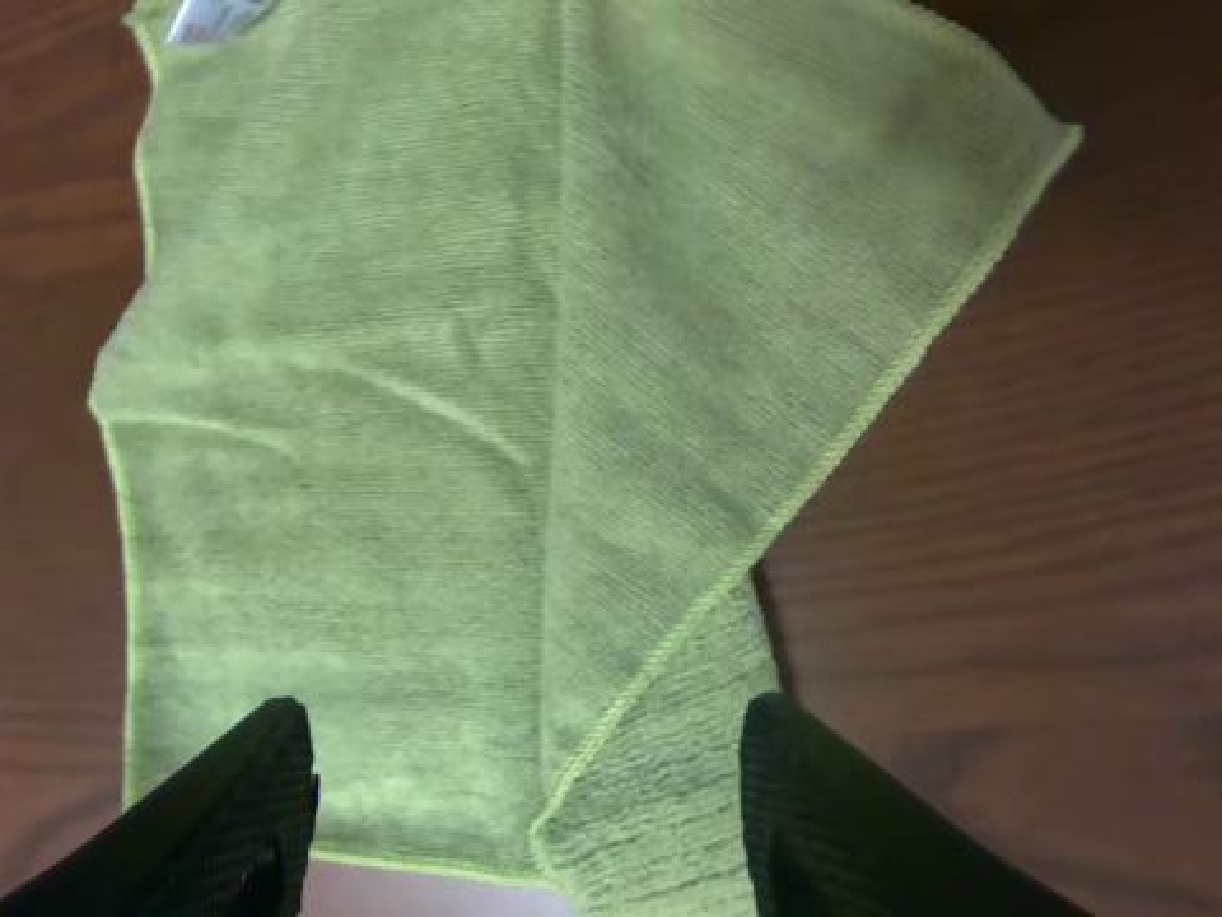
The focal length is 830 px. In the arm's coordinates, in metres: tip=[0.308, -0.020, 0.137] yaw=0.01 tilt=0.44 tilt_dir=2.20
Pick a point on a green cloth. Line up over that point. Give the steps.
Green cloth: pixel (579, 240)
Going straight down, the gripper lands at: (654, 543)
Offset right in the picture ≈ -0.022 m
Offset up in the picture ≈ 0.084 m
Picture right, in the arm's axes = (cos(yaw), sin(yaw)) = (cos(0.01), sin(0.01)) = (1.000, 0.010)
Picture up, in the arm's axes = (-sin(yaw), cos(yaw)) = (-0.010, 1.000)
Move = offset right × picture right + offset up × picture up = -0.022 × (1.000, 0.010) + 0.084 × (-0.010, 1.000) = (-0.023, 0.084) m
Target = tip + move = (0.308, -0.020) + (-0.023, 0.084) = (0.285, 0.064) m
Length of the move = √((-0.023)² + 0.084²) = 0.087 m
Lined up before the move (within 0.02 m)? 0.087 ≥ 0.02, so no
